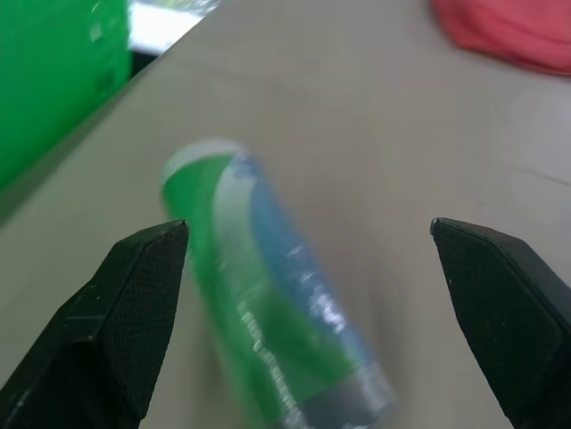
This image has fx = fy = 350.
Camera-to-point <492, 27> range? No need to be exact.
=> 380 millimetres.
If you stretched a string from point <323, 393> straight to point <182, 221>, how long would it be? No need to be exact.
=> 73 millimetres.
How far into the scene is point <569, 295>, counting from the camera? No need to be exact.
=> 61 millimetres.
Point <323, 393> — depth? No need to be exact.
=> 116 millimetres.
